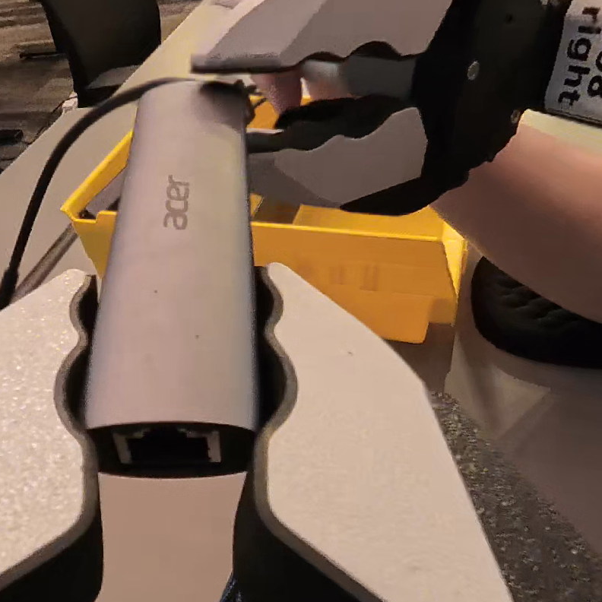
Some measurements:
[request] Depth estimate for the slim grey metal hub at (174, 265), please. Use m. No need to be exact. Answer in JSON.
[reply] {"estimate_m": 0.11}
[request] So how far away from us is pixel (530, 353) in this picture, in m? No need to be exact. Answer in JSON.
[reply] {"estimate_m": 0.46}
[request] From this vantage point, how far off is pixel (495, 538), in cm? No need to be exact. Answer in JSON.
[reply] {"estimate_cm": 8}
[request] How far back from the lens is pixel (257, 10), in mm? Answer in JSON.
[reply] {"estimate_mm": 158}
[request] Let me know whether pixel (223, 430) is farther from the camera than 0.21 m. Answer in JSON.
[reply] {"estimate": false}
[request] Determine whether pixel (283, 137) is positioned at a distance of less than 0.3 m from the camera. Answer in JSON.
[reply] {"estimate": true}
